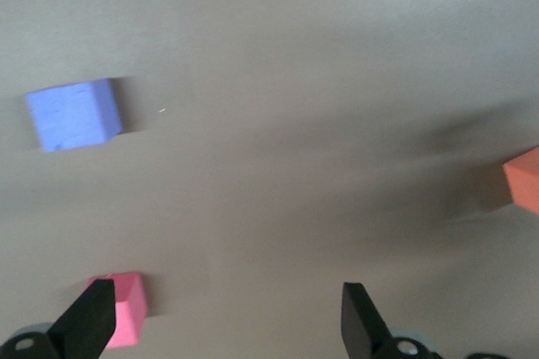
Prompt: To reach the small matte orange foam cube at (538, 174), does the block at (74, 115) need to go left or right, judging by the image?
Response: right

Prompt: down or up in the image to keep the gripper away from the block at (74, 115)?
Response: down

Prompt: To steer the gripper away from the small matte orange foam cube at (538, 174), which vertical direction in the image is correct?
Response: down

